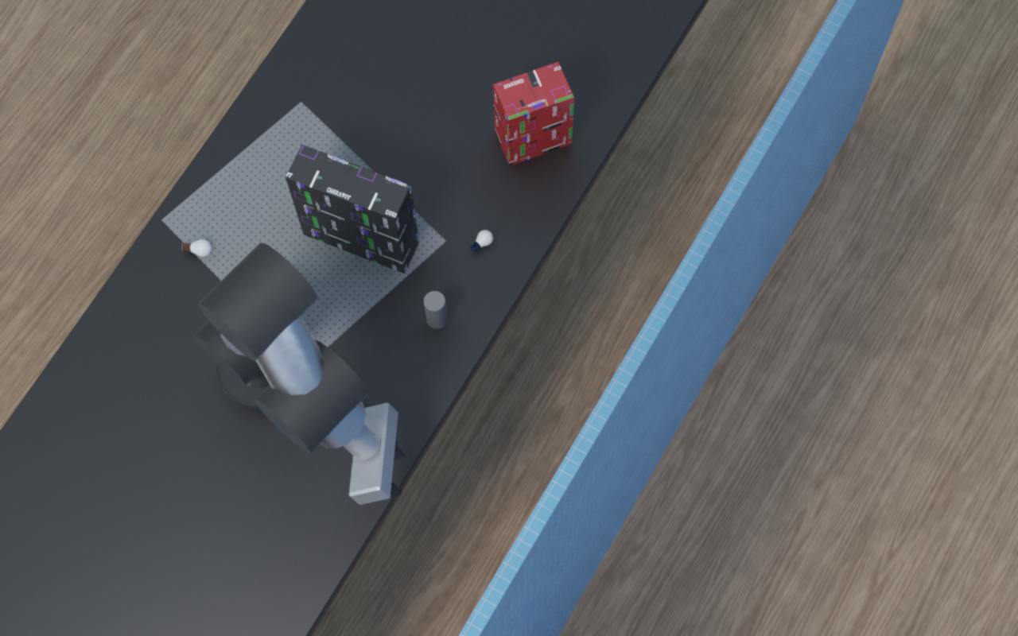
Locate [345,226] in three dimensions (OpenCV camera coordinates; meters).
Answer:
(-0.238, -0.134, 2.550)

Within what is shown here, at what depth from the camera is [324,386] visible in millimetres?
2208

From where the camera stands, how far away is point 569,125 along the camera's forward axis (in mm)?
2645

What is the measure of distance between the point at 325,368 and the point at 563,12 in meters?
0.858

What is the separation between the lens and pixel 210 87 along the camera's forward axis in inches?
135.91

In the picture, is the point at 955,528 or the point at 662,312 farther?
the point at 955,528

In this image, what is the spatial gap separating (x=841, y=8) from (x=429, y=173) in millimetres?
737

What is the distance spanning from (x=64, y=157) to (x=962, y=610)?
1.888 m

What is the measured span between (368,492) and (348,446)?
66 mm

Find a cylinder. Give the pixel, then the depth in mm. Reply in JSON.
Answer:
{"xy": [436, 309], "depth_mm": 2536}

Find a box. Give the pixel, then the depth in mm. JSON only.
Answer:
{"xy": [354, 208], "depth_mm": 2467}

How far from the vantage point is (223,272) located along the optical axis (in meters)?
2.645

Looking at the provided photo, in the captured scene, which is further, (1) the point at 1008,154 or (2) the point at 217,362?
(1) the point at 1008,154

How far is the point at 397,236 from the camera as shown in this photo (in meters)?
2.501

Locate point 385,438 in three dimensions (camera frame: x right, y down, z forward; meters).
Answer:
(-0.166, 0.162, 2.351)

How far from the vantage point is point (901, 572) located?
311.4cm

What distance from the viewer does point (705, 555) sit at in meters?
3.128

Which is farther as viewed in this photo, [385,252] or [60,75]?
[60,75]

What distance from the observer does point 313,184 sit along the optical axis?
8.065 ft
